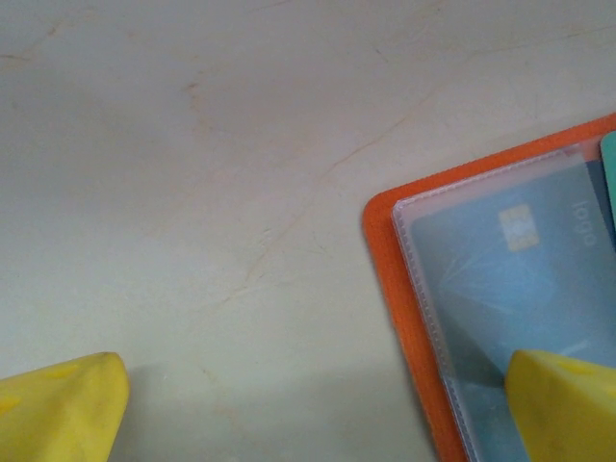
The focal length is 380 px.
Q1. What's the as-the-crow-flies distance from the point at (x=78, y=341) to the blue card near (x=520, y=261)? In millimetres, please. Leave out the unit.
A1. 124

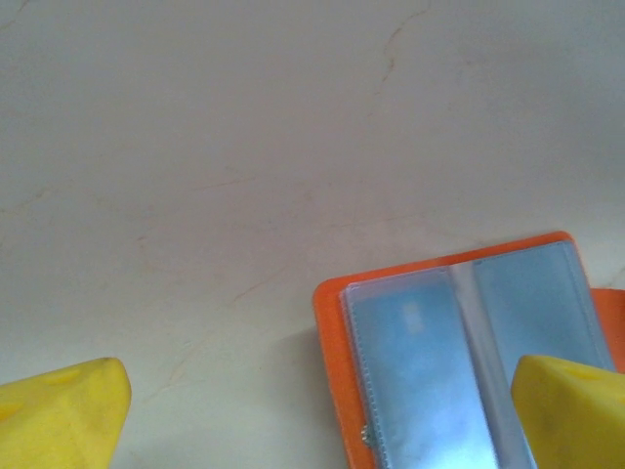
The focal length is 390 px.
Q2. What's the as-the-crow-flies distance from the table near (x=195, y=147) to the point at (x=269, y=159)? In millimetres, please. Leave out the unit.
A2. 32

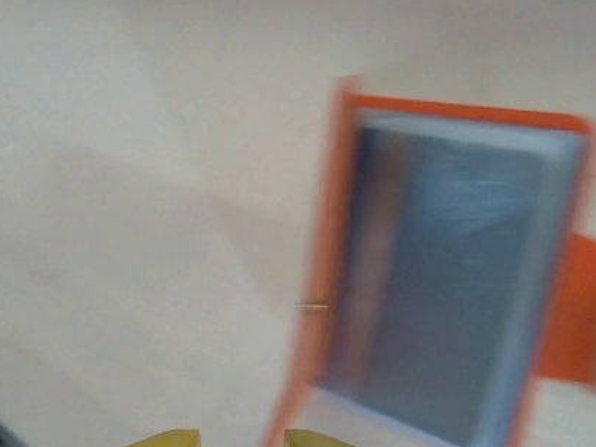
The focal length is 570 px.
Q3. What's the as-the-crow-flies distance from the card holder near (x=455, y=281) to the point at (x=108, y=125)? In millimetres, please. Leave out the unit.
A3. 162

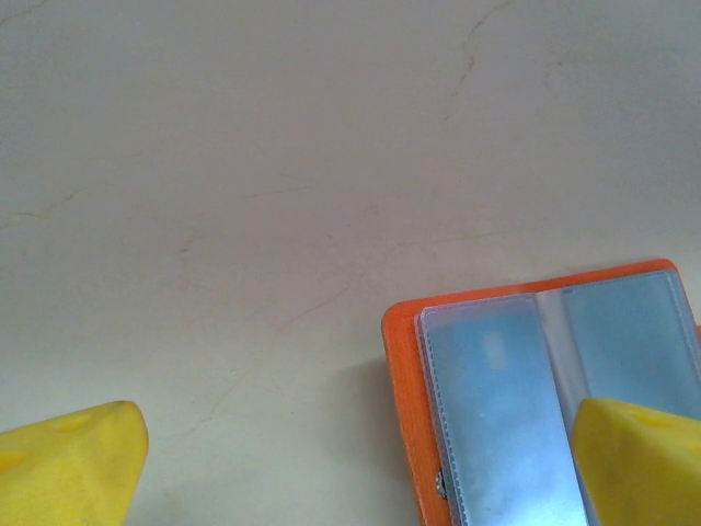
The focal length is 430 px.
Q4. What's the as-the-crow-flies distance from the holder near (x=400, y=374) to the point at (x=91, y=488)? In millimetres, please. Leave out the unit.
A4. 75

